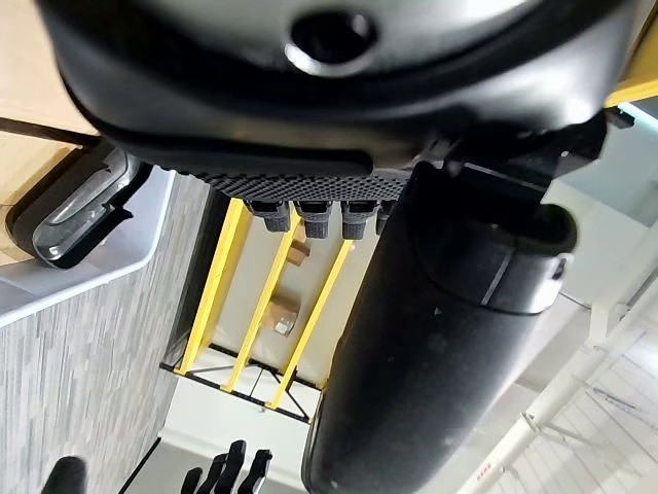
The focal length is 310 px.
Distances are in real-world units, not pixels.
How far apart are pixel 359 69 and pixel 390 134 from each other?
0.035 ft

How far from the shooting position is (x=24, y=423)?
1.083 m

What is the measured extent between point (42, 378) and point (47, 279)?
1005 millimetres

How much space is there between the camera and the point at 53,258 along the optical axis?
17.62 inches

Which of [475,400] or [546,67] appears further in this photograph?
[475,400]

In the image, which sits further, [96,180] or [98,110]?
[96,180]

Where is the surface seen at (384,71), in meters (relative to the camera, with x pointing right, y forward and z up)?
(0.006, 0.043, 0.027)

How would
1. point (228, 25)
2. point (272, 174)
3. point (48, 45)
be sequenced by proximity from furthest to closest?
point (48, 45), point (272, 174), point (228, 25)

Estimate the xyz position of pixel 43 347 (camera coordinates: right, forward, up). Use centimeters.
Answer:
(-101.9, 105.1, -28.4)

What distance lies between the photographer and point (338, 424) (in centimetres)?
7.8

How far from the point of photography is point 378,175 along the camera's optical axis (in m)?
0.069

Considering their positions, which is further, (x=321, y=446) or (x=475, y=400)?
(x=321, y=446)

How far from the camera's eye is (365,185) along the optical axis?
0.268ft

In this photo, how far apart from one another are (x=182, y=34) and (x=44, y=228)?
0.537 m

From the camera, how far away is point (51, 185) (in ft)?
1.417

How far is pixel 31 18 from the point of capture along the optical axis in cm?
31.6

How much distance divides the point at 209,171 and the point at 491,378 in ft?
0.233

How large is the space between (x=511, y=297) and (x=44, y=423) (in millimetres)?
1755

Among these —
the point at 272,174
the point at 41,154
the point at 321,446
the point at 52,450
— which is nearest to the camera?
the point at 272,174

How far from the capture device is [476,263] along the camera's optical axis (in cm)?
5.2

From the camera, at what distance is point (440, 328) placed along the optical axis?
58 mm

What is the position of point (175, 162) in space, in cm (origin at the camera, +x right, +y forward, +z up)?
(-3.3, 6.0, 2.0)

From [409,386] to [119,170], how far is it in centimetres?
59.2
